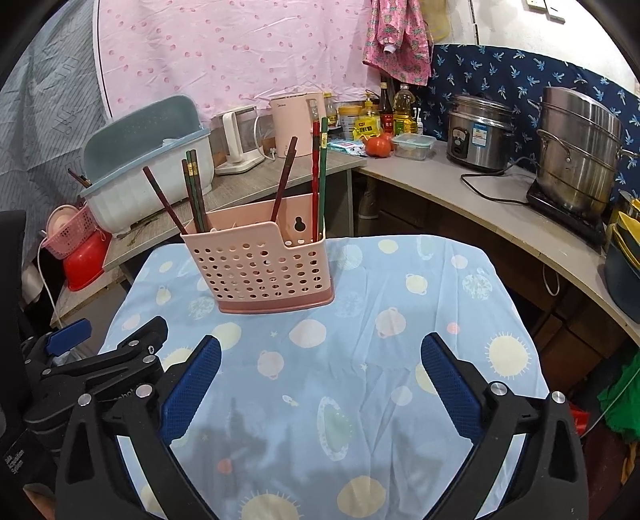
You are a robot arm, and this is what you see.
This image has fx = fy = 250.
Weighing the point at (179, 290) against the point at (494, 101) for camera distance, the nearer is the point at (179, 290).
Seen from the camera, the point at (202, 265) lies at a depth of 31.5 cm.
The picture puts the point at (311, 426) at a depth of 22.8 cm.
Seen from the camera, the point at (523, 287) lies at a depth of 49.8 cm.
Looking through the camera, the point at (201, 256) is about 30.3 cm away.
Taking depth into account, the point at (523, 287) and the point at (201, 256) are 72.6 cm apart.
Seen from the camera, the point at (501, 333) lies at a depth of 26.5 cm.
